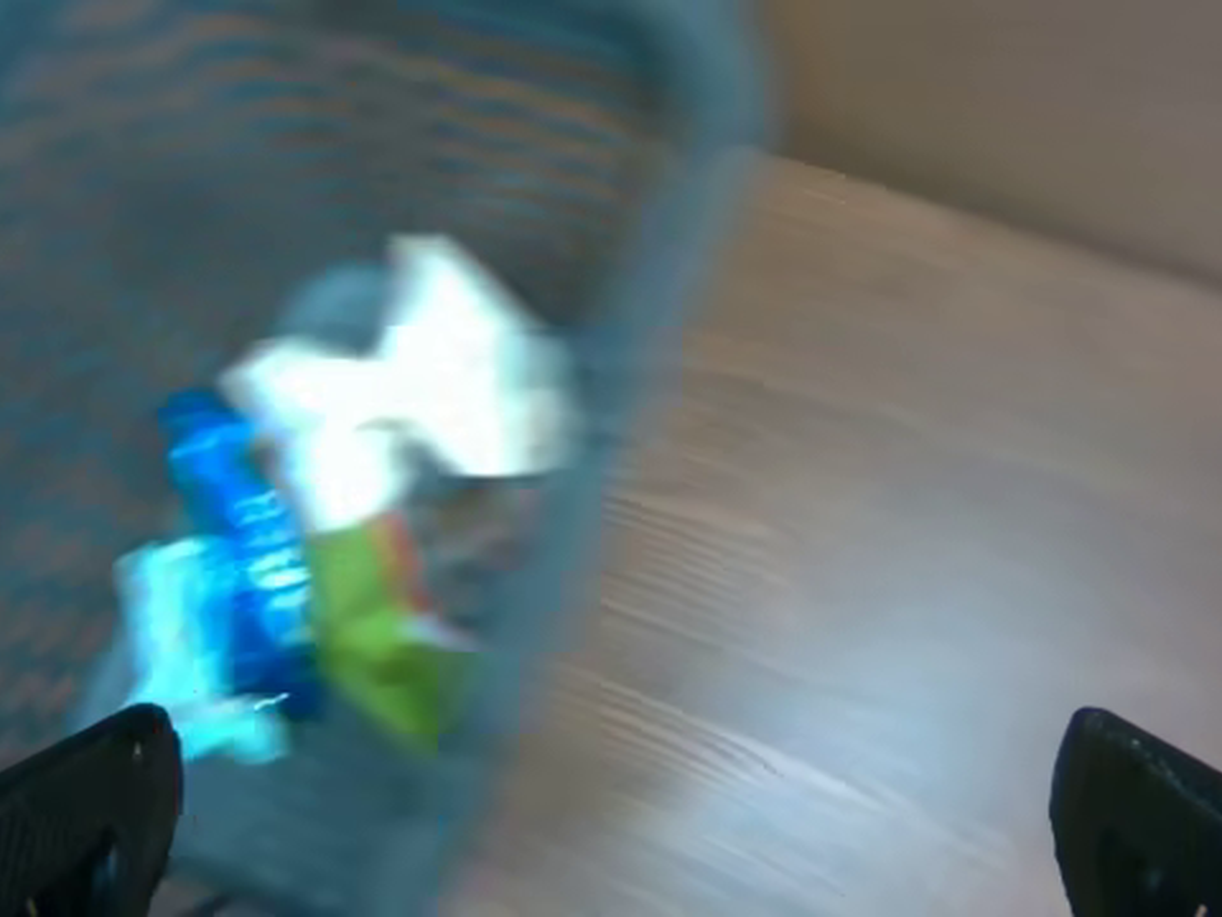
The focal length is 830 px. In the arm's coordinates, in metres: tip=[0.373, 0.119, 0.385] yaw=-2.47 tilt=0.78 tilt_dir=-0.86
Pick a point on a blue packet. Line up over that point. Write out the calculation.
Blue packet: pixel (245, 551)
Spot straight below the gripper: (621, 739)
Gap right in the image: about -0.204 m
Gap up in the image: about 0.094 m
Image right, in the arm's axes = (cos(yaw), sin(yaw)) = (cos(-2.47), sin(-2.47)) = (-0.783, -0.622)
Image up, in the arm's axes = (-sin(yaw), cos(yaw)) = (0.622, -0.783)
Move = gap right * image right + gap up * image up = -0.204 * (-0.783, -0.622) + 0.094 * (0.622, -0.783) = (0.218, 0.053) m
Target = tip + move = (0.373, 0.119) + (0.218, 0.053) = (0.591, 0.172) m
Length of the move = sqrt(0.218^2 + 0.053^2) = 0.224 m
Already lined up (within 0.02 m)? 0.224 >= 0.02, so no
